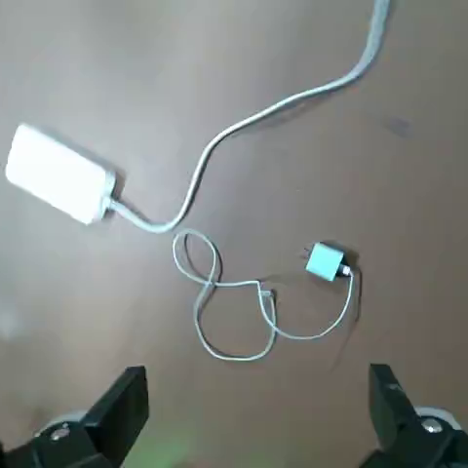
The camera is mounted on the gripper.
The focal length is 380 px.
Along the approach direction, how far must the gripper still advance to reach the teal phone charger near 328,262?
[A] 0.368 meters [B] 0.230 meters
[A] 0.368 meters

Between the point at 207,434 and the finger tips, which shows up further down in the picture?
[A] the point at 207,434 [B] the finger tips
[A] the point at 207,434

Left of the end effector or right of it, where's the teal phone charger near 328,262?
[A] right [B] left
[A] right

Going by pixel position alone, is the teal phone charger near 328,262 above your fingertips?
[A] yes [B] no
[A] yes

